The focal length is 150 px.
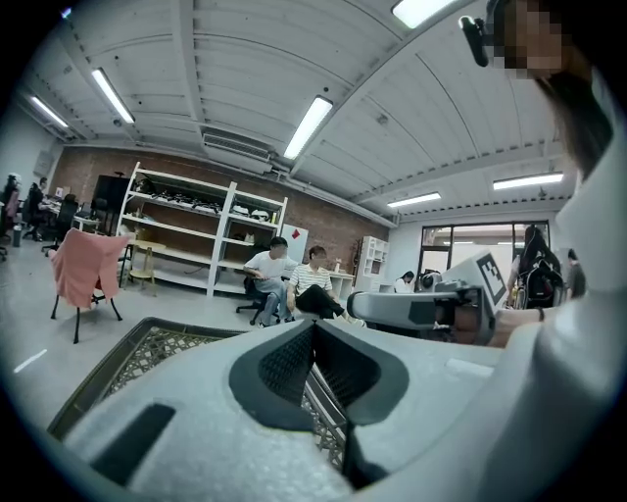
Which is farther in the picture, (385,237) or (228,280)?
(385,237)

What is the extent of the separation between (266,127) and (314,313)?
9.385 feet

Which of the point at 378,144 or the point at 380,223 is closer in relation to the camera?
the point at 378,144

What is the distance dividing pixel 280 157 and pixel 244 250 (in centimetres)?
213.3

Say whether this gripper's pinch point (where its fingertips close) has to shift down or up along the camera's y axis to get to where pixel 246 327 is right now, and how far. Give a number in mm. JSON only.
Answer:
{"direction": "down", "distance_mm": 952}

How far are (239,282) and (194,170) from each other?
266.3 cm

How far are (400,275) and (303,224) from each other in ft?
11.82

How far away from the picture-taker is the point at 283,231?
9.337 ft

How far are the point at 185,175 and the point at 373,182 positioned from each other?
4.26 m

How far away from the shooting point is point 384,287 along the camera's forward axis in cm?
451.5

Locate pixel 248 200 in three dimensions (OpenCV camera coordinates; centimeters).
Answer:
(-132.1, -95.8, 278.7)

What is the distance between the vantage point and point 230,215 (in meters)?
2.33

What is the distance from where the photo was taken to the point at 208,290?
211.8cm

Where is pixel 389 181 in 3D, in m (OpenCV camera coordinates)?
(1.724, -1.495, 2.984)

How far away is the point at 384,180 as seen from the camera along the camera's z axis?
9.831 ft

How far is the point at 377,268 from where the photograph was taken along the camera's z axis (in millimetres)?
4812

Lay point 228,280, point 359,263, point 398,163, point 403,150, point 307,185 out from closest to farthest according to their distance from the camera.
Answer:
point 403,150
point 398,163
point 228,280
point 307,185
point 359,263

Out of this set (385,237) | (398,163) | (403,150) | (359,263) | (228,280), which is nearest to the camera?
(403,150)

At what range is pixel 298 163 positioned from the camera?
2.69m

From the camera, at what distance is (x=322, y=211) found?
3916 millimetres

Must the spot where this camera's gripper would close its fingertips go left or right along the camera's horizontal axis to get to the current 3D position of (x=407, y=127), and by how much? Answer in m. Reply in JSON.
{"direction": "right", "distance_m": 1.276}

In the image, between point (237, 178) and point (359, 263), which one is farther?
point (359, 263)

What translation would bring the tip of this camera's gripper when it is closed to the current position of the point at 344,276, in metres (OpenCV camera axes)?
(0.792, 0.683, 3.634)

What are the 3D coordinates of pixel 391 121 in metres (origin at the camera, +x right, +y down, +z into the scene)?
(1.036, -1.686, 1.471)

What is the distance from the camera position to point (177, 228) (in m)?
1.98

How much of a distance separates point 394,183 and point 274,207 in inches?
105.77

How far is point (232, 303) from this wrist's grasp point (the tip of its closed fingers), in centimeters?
261.4
